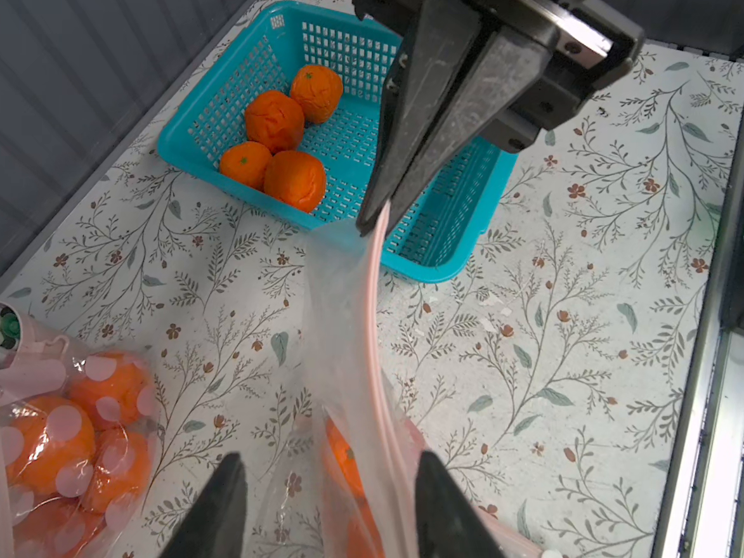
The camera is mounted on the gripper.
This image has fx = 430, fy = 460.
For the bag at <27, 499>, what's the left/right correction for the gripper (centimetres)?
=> 21.9 cm left
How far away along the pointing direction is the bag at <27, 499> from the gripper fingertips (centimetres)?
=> Approx. 13.4 cm
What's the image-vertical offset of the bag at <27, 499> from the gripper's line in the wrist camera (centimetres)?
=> 21.8 cm down
